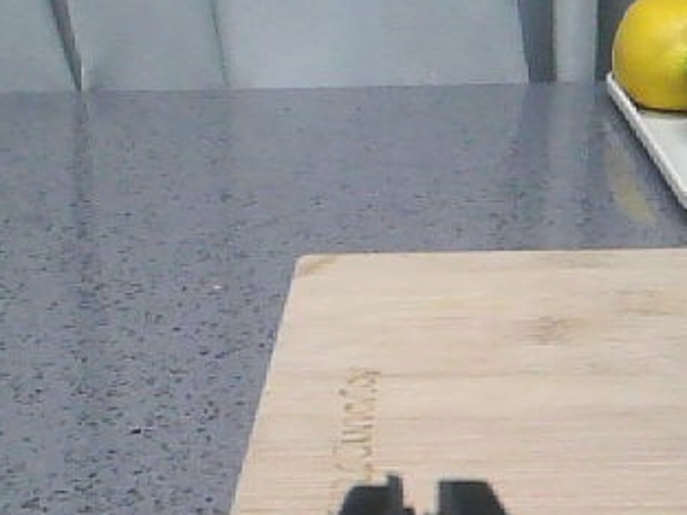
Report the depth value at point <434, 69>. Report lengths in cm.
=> around 67.6 centimetres
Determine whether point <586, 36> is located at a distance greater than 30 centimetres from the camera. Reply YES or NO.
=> YES
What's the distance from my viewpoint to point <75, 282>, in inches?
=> around 15.9 inches
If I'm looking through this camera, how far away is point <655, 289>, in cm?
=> around 33.7 centimetres
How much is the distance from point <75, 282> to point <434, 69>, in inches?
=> around 13.3 inches
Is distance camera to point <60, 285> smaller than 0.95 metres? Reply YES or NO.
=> YES
